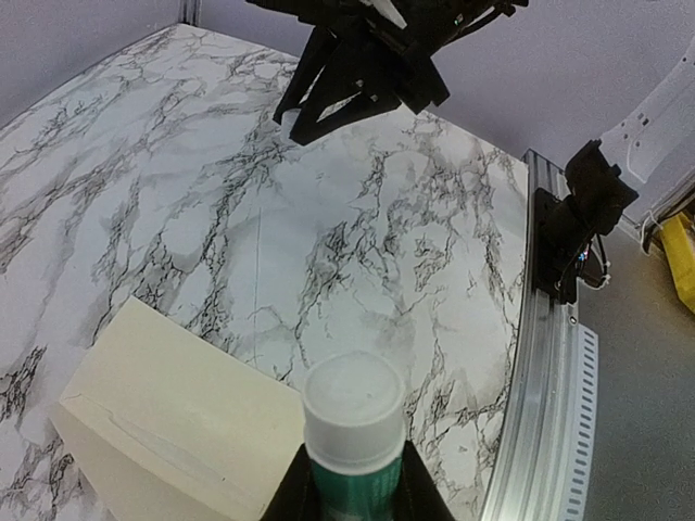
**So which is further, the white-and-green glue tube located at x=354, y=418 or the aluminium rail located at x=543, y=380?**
The aluminium rail.

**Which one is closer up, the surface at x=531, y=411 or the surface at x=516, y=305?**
The surface at x=531, y=411.

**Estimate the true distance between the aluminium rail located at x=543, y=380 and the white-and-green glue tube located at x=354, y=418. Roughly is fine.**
Approximately 351 mm.

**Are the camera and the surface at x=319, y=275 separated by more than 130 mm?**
Yes.

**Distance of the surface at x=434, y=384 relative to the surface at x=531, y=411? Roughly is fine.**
Approximately 109 mm.

